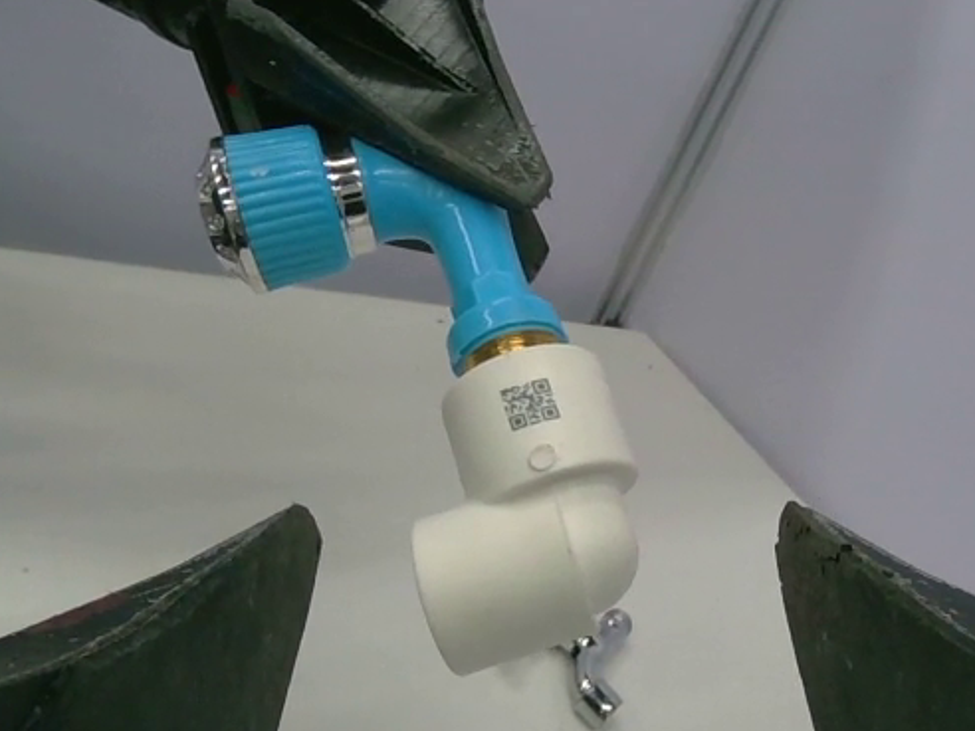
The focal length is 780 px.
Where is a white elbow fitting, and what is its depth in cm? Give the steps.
Location: (518, 567)
Opposite edges: (475, 367), (563, 643)
Size in the image = √((563 - 475)² + (643 - 367)²) = 290 px
Real size ≈ 5.9 cm
Depth = focal length × real size / size in the image = 780 × 5.9 / 290 = 15.9 cm
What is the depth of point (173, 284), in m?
0.608
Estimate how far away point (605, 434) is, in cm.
15.9
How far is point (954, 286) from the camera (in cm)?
65.3
